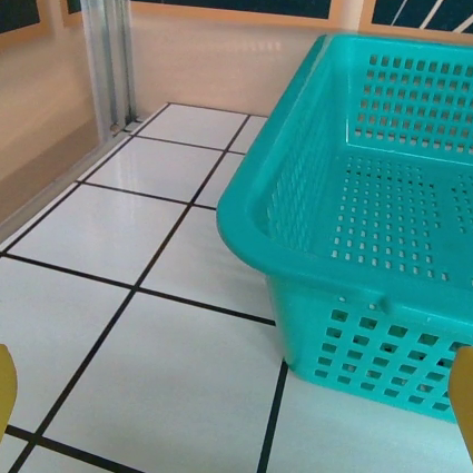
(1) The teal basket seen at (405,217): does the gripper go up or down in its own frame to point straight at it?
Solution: Down
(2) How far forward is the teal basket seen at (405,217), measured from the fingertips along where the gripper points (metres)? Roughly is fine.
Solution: 0.23 m
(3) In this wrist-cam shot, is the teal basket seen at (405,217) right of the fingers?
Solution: Yes
